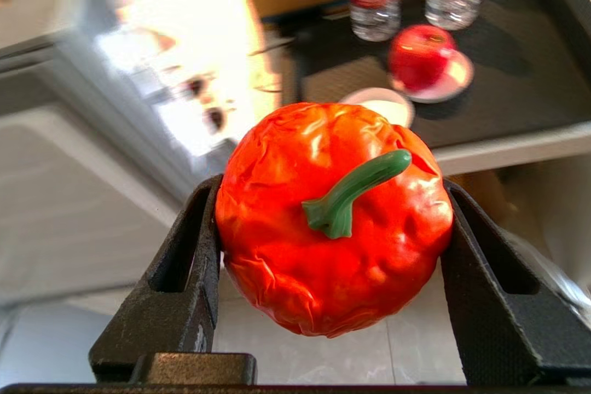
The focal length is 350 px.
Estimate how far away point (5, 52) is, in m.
0.209
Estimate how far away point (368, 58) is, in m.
0.615
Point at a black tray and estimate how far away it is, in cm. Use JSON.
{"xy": [542, 47], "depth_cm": 50.2}
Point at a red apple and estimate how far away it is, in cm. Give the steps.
Location: (423, 47)
Opposite edges: (398, 35), (441, 74)
Span in pixels = sqrt((441 - 398)**2 + (74 - 35)**2) = 58 px
True span ~ 7.6 cm
Distance = focal length * true span / span in pixels = 350 * 7.6 / 58 = 45.9 cm
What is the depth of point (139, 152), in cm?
27.7
